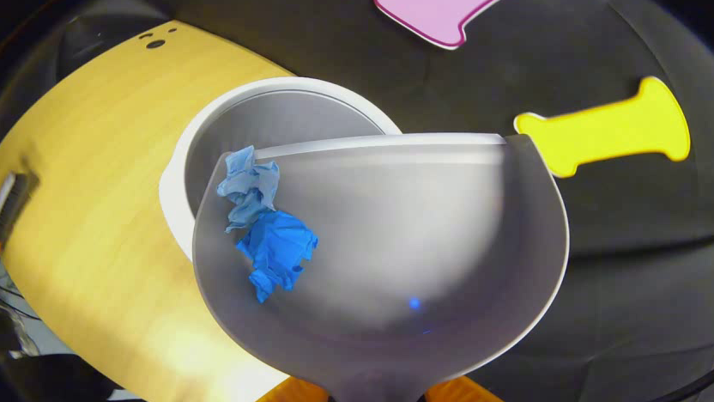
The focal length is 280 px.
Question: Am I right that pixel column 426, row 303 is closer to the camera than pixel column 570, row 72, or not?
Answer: Yes.

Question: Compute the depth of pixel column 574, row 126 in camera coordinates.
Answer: 24.8 centimeters.

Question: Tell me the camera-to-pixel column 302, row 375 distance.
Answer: 9.3 centimeters.

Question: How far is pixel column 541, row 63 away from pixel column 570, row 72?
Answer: 3.3 centimeters.

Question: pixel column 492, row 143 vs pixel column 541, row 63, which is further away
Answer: Pixel column 541, row 63.

